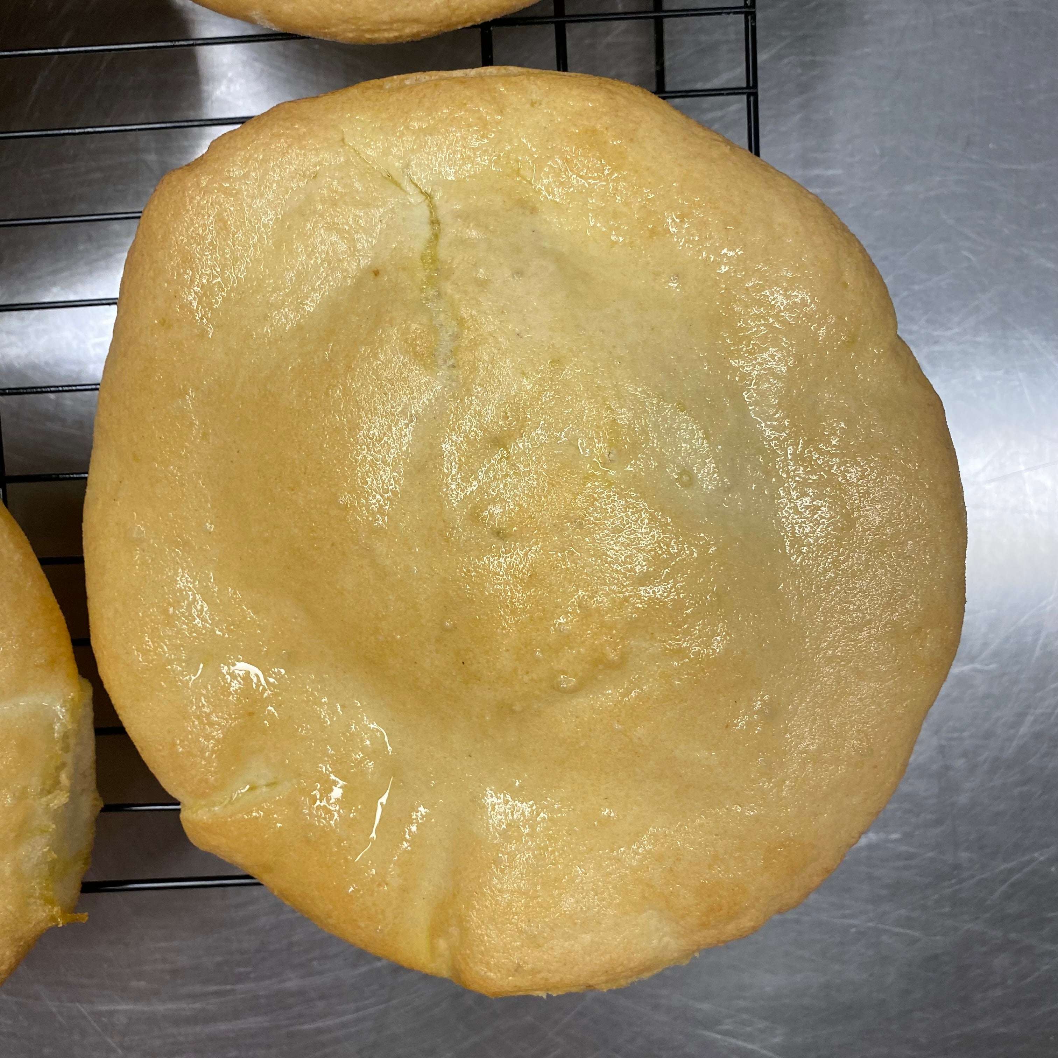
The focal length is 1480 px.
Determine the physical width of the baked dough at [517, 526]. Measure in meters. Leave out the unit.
0.180
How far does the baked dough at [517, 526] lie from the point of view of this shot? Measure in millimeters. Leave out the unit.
280
